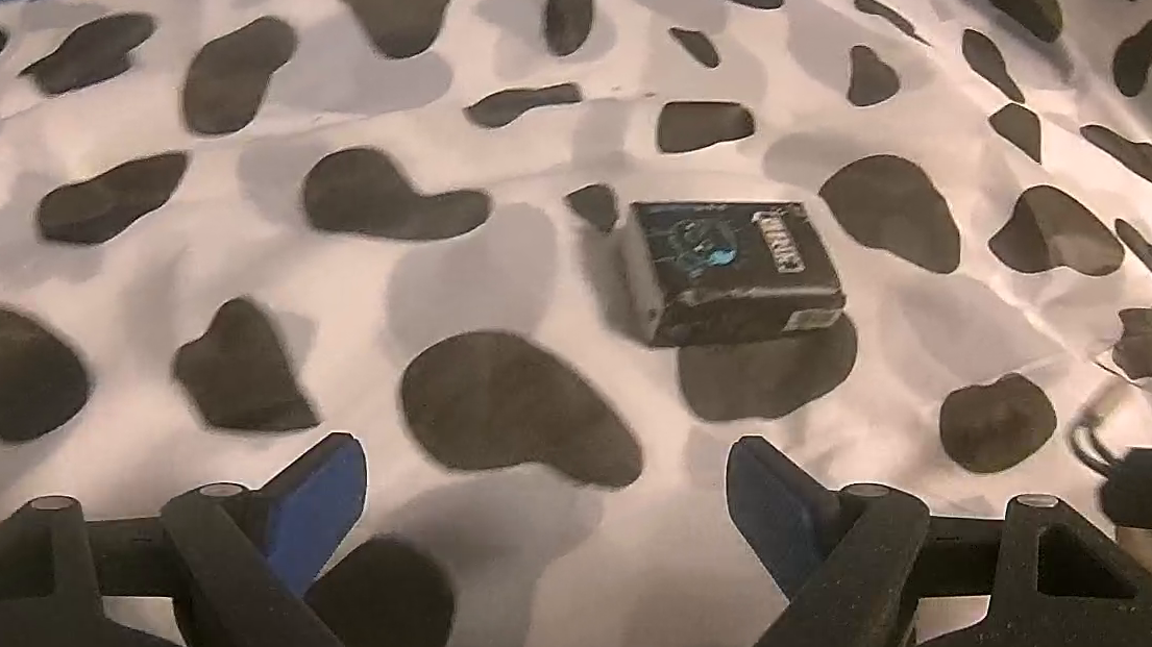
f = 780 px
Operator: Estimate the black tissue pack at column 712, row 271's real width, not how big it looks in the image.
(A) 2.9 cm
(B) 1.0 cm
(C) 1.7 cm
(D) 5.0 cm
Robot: D
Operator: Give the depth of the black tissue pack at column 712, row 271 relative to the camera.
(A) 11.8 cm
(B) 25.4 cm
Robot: B
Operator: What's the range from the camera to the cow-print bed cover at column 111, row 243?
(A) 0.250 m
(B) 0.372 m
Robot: A
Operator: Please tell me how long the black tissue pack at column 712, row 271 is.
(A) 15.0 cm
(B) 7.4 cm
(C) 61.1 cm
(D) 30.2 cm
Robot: B
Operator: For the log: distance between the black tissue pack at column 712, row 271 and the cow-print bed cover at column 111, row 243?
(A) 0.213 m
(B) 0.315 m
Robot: A
